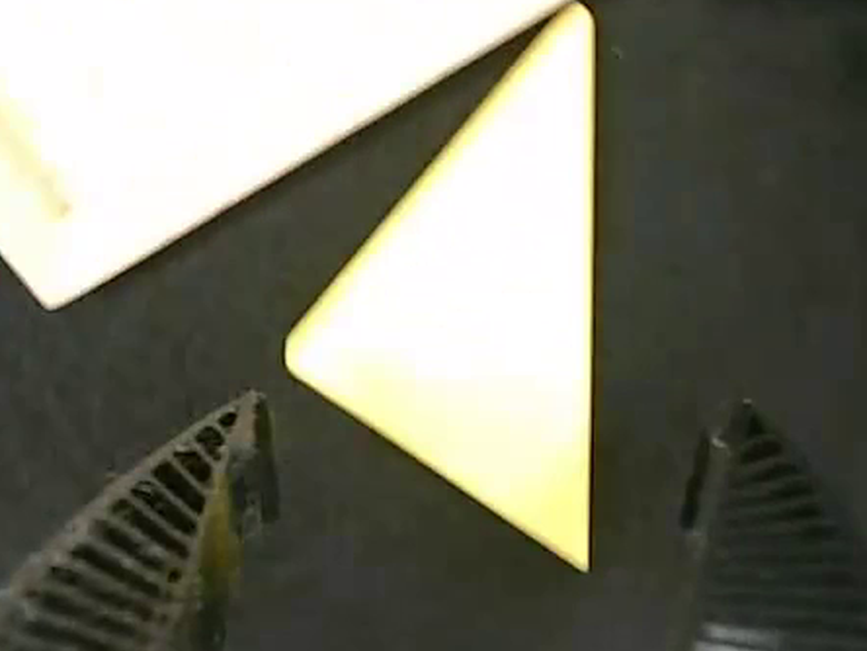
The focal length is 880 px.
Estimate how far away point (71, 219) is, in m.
0.141
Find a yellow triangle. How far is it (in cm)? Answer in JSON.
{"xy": [481, 319], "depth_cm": 15.2}
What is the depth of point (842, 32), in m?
0.132
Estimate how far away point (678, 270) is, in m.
0.149
